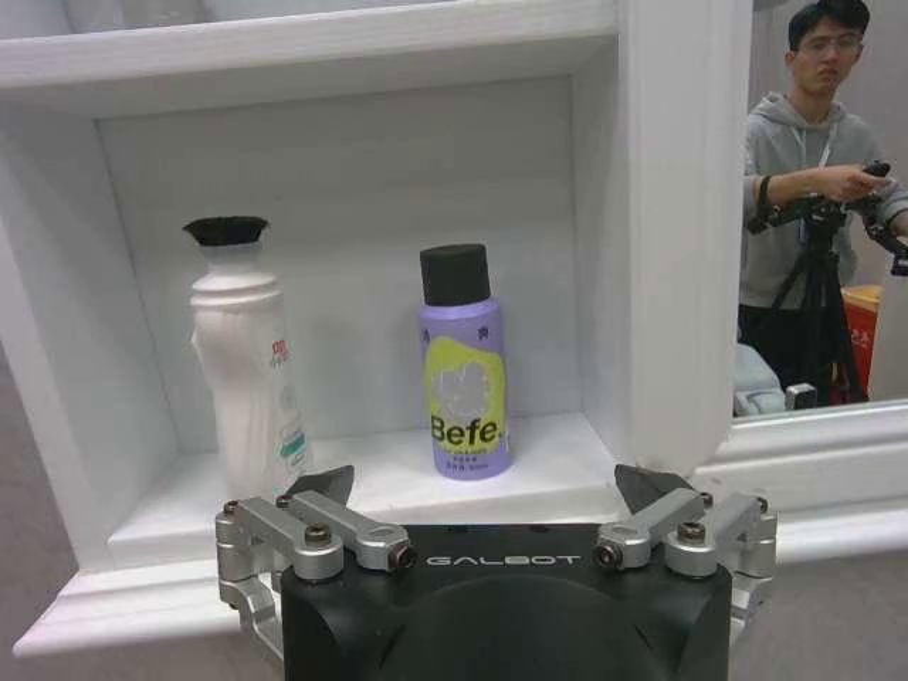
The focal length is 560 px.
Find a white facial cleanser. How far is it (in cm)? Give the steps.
Pixel: (248, 356)
Edges: (200, 365), (289, 349)
Apparent size = √((289 − 200)² + (365 − 349)²) = 90 px
Physical size ≈ 4.0 cm
Depth = focal length × physical size ÷ apparent size = 560 × 4.0 ÷ 90 = 24.9 cm
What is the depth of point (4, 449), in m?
0.36
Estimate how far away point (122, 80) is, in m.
0.22
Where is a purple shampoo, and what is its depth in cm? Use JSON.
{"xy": [464, 363], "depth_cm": 28.2}
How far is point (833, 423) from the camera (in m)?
0.26
